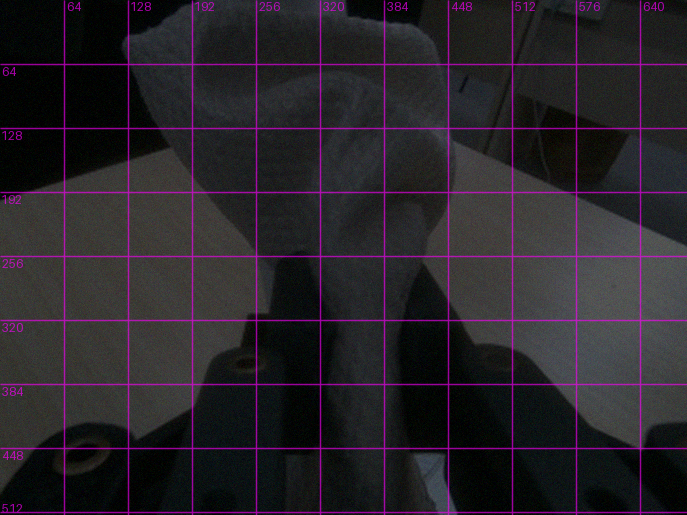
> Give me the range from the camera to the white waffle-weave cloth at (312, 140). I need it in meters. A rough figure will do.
0.09 m, roughly.
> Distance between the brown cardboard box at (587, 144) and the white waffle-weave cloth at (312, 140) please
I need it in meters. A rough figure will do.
Approximately 1.93 m.
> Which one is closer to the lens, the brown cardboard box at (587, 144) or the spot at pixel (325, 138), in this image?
Should be the spot at pixel (325, 138).
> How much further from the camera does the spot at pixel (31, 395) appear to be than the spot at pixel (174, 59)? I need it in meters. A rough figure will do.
by 0.17 m
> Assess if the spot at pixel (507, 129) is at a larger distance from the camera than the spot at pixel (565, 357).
Yes
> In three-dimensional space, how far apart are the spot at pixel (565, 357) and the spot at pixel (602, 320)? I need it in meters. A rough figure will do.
0.06 m
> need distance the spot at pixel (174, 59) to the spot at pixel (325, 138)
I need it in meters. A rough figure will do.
It's about 0.03 m.
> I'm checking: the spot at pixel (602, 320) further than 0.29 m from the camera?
Yes
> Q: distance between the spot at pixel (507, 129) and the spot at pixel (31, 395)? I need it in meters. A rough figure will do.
1.78 m
